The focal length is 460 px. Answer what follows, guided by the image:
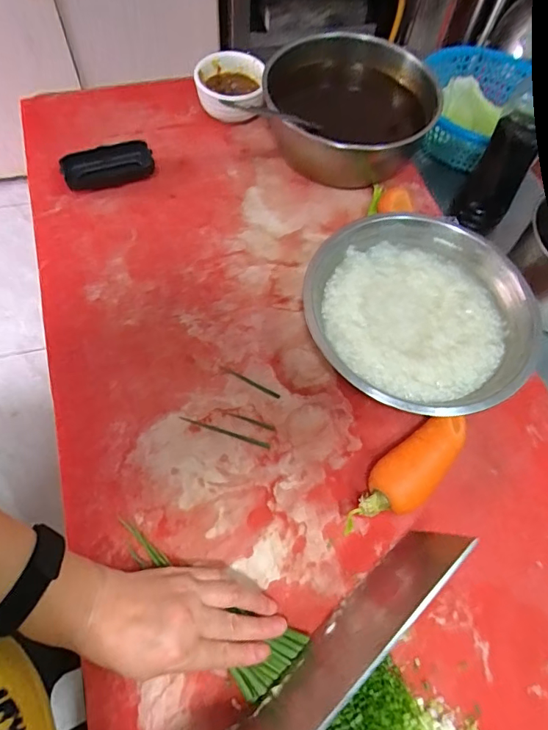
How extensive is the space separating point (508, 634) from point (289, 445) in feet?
0.82

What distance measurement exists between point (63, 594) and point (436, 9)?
207.6 cm

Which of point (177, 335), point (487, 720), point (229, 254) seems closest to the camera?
point (487, 720)

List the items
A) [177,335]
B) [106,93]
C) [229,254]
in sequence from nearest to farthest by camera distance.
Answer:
[177,335] → [229,254] → [106,93]

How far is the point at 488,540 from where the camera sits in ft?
1.40

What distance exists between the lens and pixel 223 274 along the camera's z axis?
542mm

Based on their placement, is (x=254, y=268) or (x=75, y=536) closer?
(x=75, y=536)

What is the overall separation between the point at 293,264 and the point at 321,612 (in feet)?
1.22

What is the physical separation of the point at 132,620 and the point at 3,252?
4.990 feet

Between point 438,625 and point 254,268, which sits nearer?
point 438,625

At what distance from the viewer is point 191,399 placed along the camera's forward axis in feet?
1.55

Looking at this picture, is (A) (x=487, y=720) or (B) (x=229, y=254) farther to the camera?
(B) (x=229, y=254)

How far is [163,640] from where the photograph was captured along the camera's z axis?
328mm

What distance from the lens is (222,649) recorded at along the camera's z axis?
1.163ft

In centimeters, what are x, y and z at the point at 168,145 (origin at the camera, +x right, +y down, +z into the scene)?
(-14.2, -29.5, 62.1)

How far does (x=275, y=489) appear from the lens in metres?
0.44

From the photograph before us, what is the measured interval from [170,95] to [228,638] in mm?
692

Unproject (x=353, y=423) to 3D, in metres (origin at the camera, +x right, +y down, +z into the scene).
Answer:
(0.082, 0.060, 0.474)

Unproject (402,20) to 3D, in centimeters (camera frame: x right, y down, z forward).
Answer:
(41.6, -111.6, 149.5)

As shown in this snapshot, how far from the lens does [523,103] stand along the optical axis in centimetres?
49.9

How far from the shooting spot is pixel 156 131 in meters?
0.63

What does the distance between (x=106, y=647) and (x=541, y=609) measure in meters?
0.36

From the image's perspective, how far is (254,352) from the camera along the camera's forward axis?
1.644 feet
